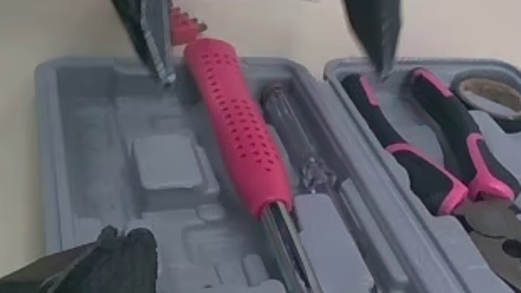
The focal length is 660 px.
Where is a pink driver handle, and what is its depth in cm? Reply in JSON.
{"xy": [258, 176], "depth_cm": 23.6}
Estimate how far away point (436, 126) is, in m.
0.304
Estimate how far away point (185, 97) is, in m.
0.287
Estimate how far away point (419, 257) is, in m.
0.229
